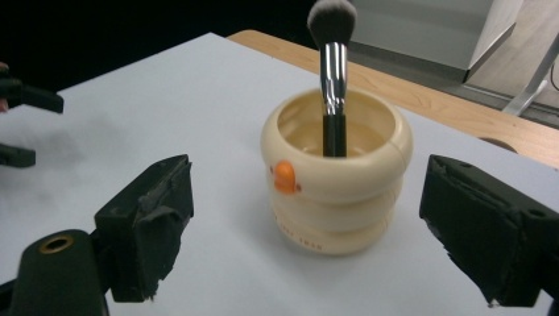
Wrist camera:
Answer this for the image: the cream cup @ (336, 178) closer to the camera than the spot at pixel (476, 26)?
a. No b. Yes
b

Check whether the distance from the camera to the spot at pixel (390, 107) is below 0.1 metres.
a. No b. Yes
a

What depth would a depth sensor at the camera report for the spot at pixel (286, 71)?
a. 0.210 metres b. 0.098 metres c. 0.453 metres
c

